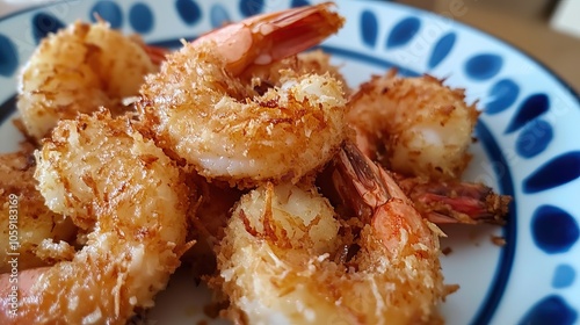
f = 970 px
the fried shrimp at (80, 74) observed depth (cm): 28
